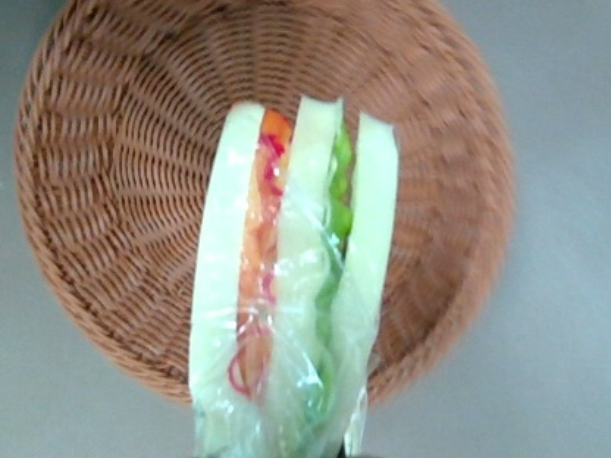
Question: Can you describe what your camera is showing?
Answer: A sandwich with white bread and orange and green fillings, in clear plastic wrap, is in front of a round brown woven basket on a grey surface.

Question: Depth check: is the wrapped sandwich located at x=291, y=284 in front of the round reddish-brown basket located at x=107, y=124 from the camera's point of view?
Answer: yes

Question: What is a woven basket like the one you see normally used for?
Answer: Holding or carrying items

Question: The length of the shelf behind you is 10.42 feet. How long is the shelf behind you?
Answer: 10.42 feet

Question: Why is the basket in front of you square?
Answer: It isn't square; it's round.

